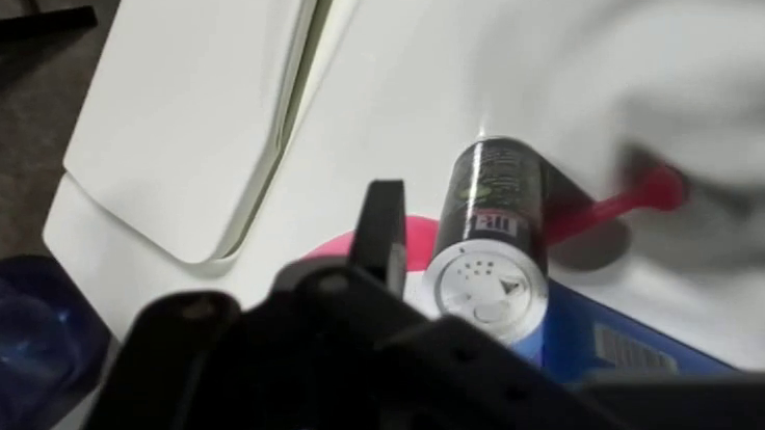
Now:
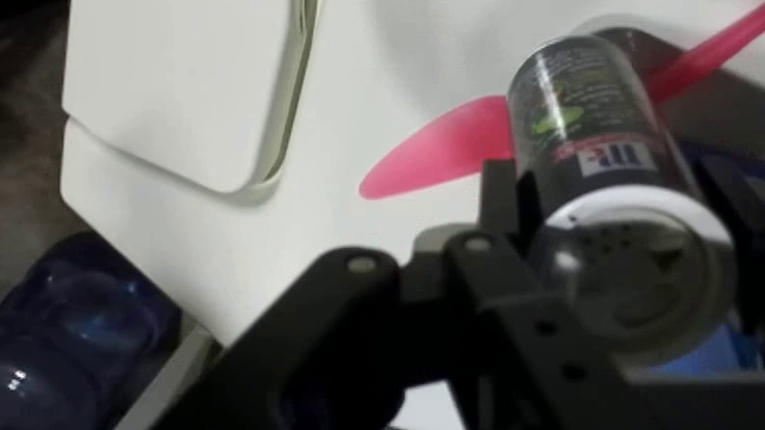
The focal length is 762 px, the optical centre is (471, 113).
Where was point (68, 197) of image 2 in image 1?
[48, 238]
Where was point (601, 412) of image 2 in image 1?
on the gripper
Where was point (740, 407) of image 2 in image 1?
on the gripper
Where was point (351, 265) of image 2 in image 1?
on the gripper
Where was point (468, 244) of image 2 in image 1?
on the gripper
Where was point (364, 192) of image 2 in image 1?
hidden
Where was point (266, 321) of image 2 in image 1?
on the gripper
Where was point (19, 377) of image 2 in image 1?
out of view
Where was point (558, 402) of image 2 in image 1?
on the gripper
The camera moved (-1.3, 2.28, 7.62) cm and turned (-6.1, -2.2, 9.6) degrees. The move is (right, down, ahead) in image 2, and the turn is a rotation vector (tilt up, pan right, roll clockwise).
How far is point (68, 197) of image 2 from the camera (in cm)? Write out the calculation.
In image 1: (48, 238)
Lens distortion: small
With the camera's turn undone = (48, 238) rotated by (6.1, 2.2, -9.6) degrees = (111, 218)
Disparity in x = 111 - 68 = 43 px
Pixels from centre = 111 - 471 = -360 px
Depth = (focal length * move right - pixels from centre * move ahead) / disparity = (762 * (-1.3) - (-360) * 7.62) / 43 = (-990.6 - (-2743.2)) / 43 = 1752.6 / 43 = 40.8 cm
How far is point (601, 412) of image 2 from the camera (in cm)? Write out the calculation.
In image 1: it moves with the camera, so can't triangulate
Estimated depth ≈ 8.0 cm
